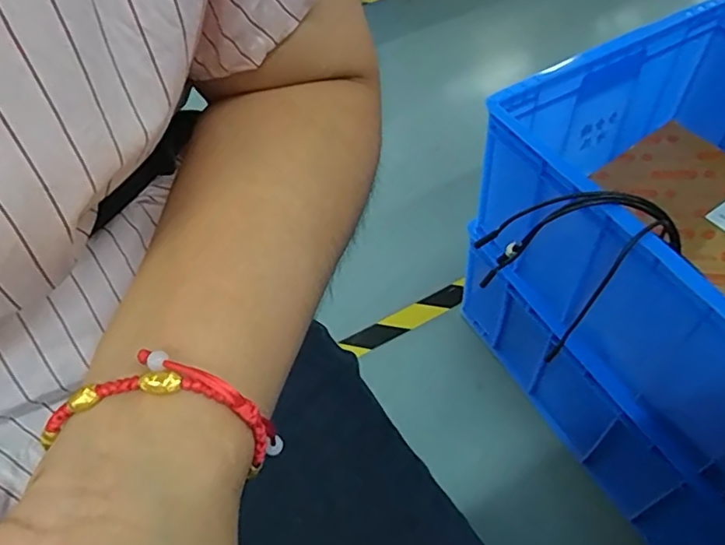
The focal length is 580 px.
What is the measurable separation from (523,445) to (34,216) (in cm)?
84.6

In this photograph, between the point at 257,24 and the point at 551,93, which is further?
the point at 551,93

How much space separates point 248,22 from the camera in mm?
221

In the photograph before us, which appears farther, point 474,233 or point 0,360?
point 474,233

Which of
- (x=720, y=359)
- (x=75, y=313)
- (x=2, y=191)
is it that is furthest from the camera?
(x=720, y=359)

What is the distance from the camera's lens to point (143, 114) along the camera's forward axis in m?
0.188

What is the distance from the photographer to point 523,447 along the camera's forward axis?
2.908ft

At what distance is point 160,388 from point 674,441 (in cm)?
67.2

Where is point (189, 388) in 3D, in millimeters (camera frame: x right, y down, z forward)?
(-45, 30, 151)

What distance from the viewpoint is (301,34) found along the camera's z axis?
24.2 centimetres

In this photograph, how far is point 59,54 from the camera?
0.499ft

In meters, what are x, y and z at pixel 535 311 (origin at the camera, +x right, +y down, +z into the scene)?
(0.233, 0.052, 0.775)

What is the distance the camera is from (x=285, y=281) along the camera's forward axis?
197 mm

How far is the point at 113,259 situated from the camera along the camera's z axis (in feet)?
0.872

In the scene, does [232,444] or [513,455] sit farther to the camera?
[513,455]

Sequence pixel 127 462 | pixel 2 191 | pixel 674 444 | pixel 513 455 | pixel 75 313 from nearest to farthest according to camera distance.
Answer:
pixel 127 462 → pixel 2 191 → pixel 75 313 → pixel 674 444 → pixel 513 455

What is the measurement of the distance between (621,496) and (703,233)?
382 mm

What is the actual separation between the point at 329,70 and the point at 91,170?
129 mm

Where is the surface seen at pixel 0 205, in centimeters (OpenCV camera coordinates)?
(-9.9, -1.8, 15.8)

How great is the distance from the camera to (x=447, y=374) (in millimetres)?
977

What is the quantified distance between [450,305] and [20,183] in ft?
3.033

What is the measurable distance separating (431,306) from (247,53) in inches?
33.29

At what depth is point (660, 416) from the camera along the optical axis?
26.12 inches
